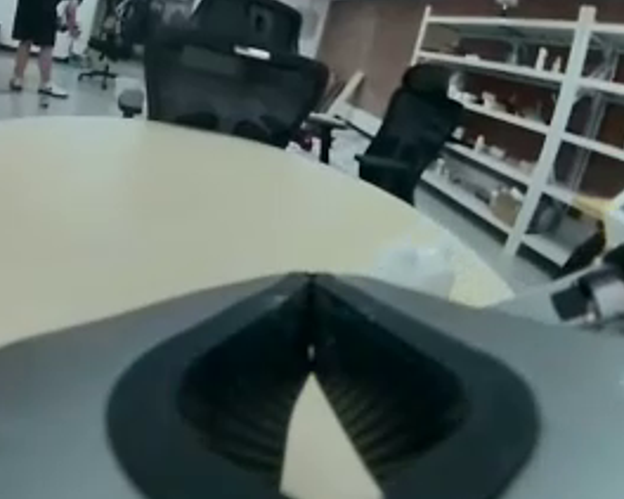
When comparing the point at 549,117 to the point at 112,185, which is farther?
the point at 549,117

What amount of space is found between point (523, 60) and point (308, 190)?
10.295ft

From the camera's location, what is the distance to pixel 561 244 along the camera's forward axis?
103.35 inches

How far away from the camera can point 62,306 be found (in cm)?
30.7

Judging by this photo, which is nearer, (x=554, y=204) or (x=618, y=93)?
(x=618, y=93)

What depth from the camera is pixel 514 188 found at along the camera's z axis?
2999mm

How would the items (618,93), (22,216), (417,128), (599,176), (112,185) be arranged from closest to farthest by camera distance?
(22,216) → (112,185) → (417,128) → (618,93) → (599,176)

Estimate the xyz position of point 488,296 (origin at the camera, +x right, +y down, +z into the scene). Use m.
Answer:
(0.270, 0.086, 0.556)

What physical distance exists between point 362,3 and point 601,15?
10.615ft

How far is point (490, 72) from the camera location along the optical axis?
9.592ft

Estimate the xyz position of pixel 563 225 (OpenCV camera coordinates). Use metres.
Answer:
(2.145, -0.055, 2.805)

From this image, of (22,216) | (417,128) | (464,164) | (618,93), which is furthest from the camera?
(464,164)

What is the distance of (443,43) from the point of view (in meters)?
3.650

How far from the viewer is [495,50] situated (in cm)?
314.8

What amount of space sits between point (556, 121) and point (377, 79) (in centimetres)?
278.3

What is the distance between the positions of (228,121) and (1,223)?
0.672 metres

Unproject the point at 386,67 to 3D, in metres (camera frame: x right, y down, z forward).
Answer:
(1.036, -2.362, 4.265)

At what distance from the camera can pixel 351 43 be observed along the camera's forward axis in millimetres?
4515

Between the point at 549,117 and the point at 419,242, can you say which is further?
the point at 549,117

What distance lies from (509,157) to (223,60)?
3197 mm

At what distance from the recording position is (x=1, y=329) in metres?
0.256

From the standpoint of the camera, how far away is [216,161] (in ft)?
2.432

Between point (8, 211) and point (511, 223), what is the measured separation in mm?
3073
